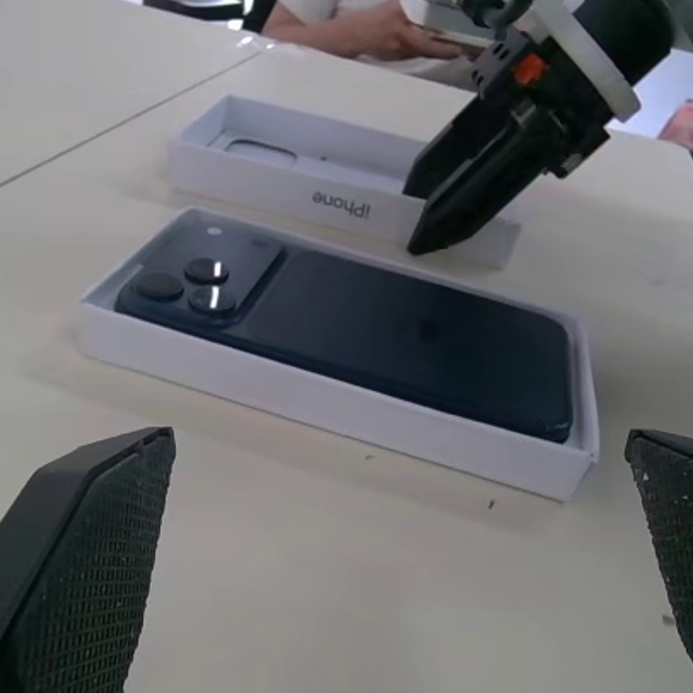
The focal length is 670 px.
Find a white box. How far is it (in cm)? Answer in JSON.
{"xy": [529, 463], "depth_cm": 21.0}
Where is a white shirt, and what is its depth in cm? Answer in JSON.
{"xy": [316, 0], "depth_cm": 95.4}
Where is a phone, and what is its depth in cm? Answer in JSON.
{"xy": [251, 301], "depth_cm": 23.2}
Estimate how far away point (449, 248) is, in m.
0.351
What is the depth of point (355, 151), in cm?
40.2
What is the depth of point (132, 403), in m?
0.217
